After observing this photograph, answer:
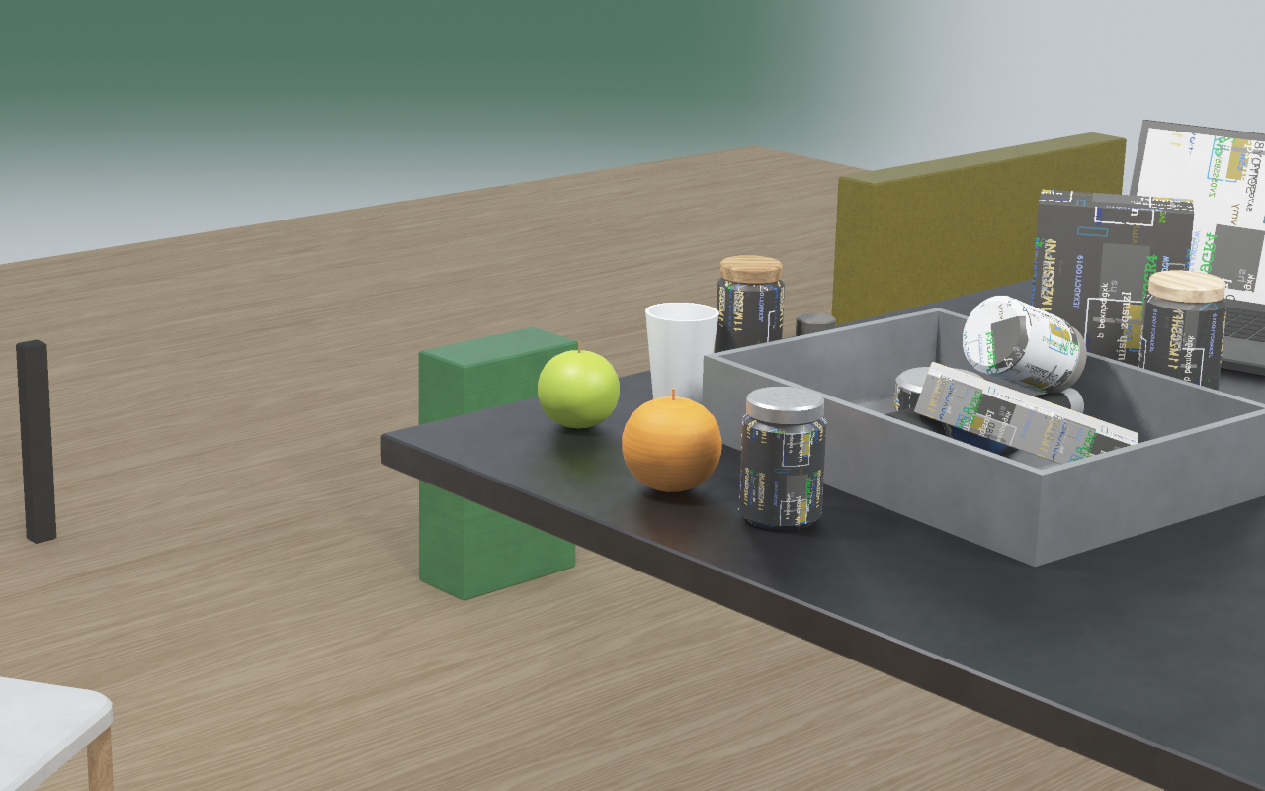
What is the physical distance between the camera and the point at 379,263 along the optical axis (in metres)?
6.59

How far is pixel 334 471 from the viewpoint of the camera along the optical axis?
15.888 ft

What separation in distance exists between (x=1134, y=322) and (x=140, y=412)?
342.2 cm

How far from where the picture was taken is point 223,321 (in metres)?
5.95

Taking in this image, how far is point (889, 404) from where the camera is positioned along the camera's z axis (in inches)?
85.71

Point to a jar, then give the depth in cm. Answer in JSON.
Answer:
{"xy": [1024, 345], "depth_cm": 198.2}

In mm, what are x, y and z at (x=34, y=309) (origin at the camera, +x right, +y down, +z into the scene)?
(-1561, -223, 6016)

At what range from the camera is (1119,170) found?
17.431 ft

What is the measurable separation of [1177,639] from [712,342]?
2.027 ft

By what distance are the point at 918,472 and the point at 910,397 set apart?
25.6cm

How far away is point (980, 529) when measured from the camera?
182.6 cm

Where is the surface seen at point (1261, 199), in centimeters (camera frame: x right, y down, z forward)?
(68.6, -21.4, 251.3)

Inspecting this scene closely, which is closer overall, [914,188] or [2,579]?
[2,579]

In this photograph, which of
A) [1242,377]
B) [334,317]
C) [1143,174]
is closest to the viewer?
[1242,377]

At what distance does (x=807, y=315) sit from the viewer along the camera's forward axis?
7.210 feet

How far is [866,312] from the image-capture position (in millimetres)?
4815

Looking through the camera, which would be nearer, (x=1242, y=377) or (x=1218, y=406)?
(x=1218, y=406)

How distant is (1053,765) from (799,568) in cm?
193.8
